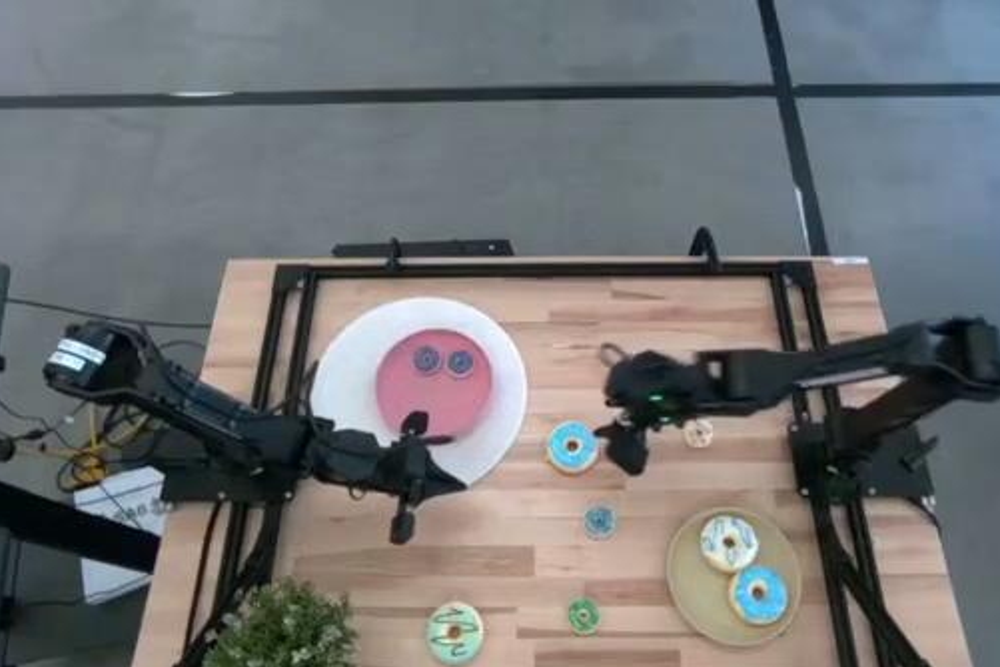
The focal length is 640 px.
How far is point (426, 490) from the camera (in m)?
0.875
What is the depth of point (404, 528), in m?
0.837
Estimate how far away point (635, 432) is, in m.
0.878
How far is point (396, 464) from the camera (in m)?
0.840
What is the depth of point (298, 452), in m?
0.825
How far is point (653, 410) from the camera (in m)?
0.858
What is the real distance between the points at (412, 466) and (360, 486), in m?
0.092
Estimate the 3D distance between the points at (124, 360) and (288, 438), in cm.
20.5
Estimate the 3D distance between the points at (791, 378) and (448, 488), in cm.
48.5
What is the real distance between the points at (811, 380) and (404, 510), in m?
0.536
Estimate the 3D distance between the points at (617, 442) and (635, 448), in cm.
2.8
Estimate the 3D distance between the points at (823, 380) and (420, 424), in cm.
53.4
